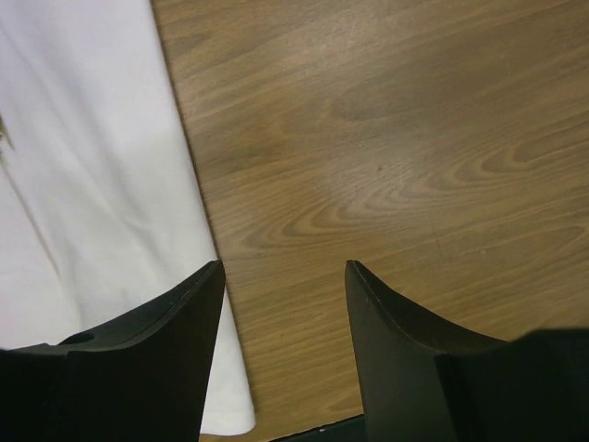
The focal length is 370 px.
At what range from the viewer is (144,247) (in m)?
0.26

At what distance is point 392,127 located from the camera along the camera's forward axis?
24.5cm

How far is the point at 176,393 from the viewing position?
0.305 feet

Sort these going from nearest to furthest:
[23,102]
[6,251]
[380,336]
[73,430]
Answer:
[73,430] < [380,336] < [23,102] < [6,251]

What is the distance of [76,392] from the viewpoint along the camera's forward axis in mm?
53

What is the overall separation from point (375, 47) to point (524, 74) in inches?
4.12

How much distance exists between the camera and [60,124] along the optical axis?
0.737ft

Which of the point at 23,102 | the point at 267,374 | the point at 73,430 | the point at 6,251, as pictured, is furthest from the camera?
the point at 267,374

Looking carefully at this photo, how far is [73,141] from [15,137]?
0.03 metres

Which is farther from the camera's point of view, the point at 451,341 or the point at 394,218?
the point at 394,218

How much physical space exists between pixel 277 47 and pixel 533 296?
27.8 cm

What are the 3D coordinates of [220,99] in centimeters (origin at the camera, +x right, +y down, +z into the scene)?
(-4.7, -7.7, 23.1)

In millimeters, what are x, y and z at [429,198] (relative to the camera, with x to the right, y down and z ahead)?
(98, -16, 263)

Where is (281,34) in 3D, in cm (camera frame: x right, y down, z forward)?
(-0.8, -11.4, 22.2)

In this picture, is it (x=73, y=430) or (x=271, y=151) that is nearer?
(x=73, y=430)

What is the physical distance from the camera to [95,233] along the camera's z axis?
0.814 feet

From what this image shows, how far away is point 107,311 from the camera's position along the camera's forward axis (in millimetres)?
267

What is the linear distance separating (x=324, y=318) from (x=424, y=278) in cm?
8.4

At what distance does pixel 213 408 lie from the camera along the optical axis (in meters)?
0.30

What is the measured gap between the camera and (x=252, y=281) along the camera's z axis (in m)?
0.27

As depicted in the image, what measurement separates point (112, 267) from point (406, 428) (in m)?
0.24

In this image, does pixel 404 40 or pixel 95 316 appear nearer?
pixel 404 40

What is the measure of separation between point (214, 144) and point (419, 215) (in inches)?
6.05
